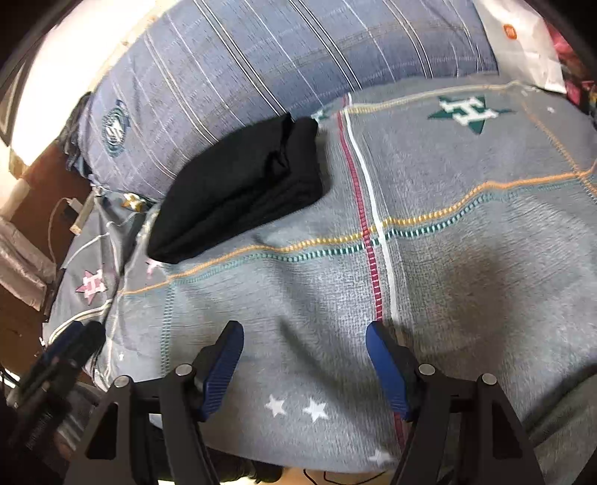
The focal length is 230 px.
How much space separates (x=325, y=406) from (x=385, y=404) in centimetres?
3.5

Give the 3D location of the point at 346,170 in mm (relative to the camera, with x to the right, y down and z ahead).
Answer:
(37, -79, 182)

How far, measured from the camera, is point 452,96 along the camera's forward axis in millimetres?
172

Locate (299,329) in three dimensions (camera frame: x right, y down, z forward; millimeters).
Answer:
(-2, 42, 138)

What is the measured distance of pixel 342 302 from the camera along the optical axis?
0.133 meters

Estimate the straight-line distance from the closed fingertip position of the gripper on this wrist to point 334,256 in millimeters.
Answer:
48

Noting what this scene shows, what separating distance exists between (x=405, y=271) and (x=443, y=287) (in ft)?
0.081

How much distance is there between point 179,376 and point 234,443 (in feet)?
0.353

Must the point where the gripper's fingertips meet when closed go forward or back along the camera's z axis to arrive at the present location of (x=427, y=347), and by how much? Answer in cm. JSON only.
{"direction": "back", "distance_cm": 3.0}

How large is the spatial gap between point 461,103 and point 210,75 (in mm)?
450

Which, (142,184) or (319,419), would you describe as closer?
(319,419)

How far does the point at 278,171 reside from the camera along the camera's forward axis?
18.2 cm

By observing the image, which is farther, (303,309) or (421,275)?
(303,309)

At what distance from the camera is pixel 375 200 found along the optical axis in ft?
0.495

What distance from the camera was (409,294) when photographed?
0.379 ft

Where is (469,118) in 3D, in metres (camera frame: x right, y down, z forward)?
(0.163, -0.141, 0.146)

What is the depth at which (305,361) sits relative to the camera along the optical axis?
0.132 metres

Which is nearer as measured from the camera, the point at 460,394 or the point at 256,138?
the point at 460,394

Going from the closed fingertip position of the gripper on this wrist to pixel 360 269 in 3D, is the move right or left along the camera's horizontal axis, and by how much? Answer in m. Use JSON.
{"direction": "right", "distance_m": 0.034}

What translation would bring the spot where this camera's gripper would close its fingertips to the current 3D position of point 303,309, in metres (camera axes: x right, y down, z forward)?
(0.000, -0.007, 0.012)

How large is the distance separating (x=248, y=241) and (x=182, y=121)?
419 millimetres

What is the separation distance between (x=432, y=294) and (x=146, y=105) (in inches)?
25.40

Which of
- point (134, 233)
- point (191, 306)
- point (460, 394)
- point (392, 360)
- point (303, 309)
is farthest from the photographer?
point (134, 233)

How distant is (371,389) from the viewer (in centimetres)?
10.6

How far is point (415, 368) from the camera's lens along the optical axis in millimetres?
73

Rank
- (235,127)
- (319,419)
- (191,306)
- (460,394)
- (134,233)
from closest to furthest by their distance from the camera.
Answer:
(460,394)
(319,419)
(191,306)
(235,127)
(134,233)

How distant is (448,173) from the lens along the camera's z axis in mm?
133
